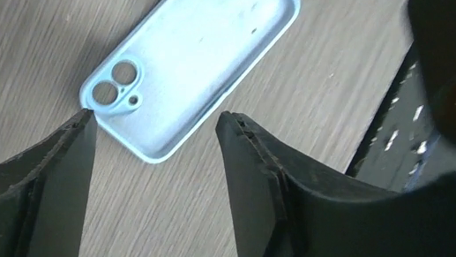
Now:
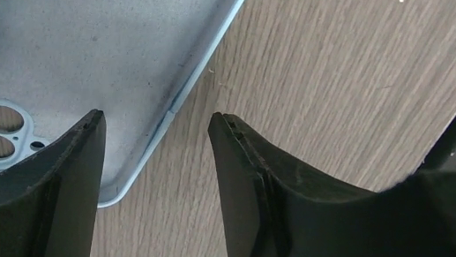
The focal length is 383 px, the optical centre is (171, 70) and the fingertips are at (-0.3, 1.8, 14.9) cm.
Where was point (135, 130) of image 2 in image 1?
[193, 109]
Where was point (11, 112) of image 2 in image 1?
[131, 70]
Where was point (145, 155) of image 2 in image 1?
[190, 131]
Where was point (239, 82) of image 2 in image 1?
[253, 97]
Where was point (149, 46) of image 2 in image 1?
[222, 55]
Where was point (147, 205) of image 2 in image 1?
[167, 184]
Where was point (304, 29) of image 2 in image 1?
[289, 75]
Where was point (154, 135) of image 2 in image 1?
[202, 116]
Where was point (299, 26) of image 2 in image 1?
[288, 72]
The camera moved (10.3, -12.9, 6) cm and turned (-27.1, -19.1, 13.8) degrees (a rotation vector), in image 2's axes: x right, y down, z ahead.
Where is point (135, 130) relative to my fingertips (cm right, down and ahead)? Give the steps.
In image 1: (193, 109)
Lens distortion: small
With the camera's turn undone = (193, 109) rotated by (27.1, 19.1, -13.8) degrees = (323, -109)
Parallax in y = -109 - 130 = -239 px
Pixels from centre = -109 - 70 = -179 px
Depth = (focal length × move down - pixels from centre × move ahead) / parallax = (383 × (-12.9) - (-179) × 6) / (-239) = (-4940.7 - (-1074)) / (-239) = -3866.7 / (-239) = 16.2 cm
Right of the camera = (x - centre x) × depth / focal length = (135 - 171) × 16.2 / 383 = -1.5 cm
Down from the camera = (y - centre y) × depth / focal length = (130 - 70) × 16.2 / 383 = 2.5 cm
From the fingertips = (right, down, depth) - fingertips = (-1.5, 2.5, 16.2) - (-0.3, 1.8, 14.9) = (-1.2, 0.7, 1.3) cm
Would closing now pinch that exact spot? maybe
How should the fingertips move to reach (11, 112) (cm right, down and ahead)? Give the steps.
In image 1: (131, 70)
Lens distortion: small
With the camera's turn undone = (131, 70) rotated by (27.1, 19.1, -13.8) degrees = (241, -134)
Parallax in y = -134 - 112 = -246 px
Pixels from centre = -134 - 70 = -204 px
Depth = (focal length × move down - pixels from centre × move ahead) / parallax = (383 × (-12.9) - (-204) × 6) / (-246) = (-4940.7 - (-1224)) / (-246) = -3716.7 / (-246) = 15.1 cm
Right of the camera = (x - centre x) × depth / focal length = (11 - 171) × 15.1 / 383 = -6.3 cm
Down from the camera = (y - centre y) × depth / focal length = (112 - 70) × 15.1 / 383 = 1.7 cm
From the fingertips = (right, down, depth) - fingertips = (-6.3, 1.7, 15.1) - (-0.3, 1.8, 14.9) = (-6.0, -0.1, 0.2) cm
Would closing now pinch that exact spot? no
